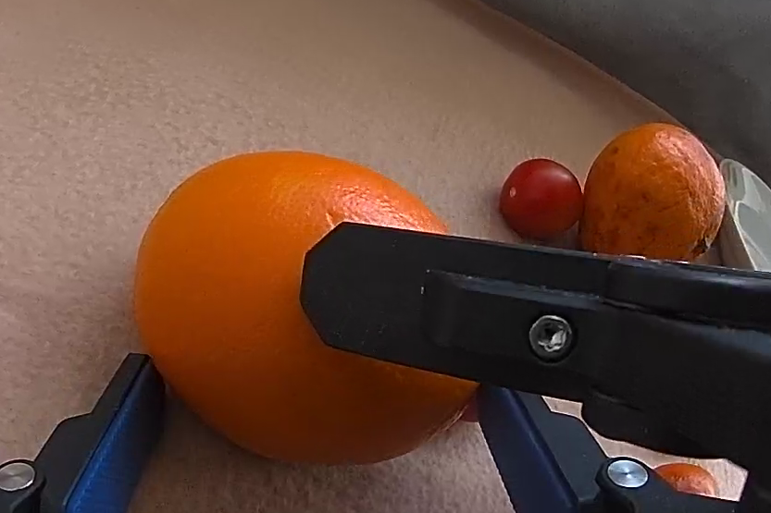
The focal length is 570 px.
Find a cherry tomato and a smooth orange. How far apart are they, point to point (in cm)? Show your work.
Cherry tomato: at (540, 201), depth ≈ 20.1 cm
Smooth orange: at (221, 323), depth ≈ 9.2 cm
Difference across the image ≈ 10.1 cm
Depth difference = 20.1 − 9.2 = 10.9 cm
Total distance = √(difference across the image² + depth difference²) = √(10.1² + 10.9²) = 14.9 cm
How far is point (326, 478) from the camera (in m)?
0.122
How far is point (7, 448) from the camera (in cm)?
9.5
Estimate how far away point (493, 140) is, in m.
0.238
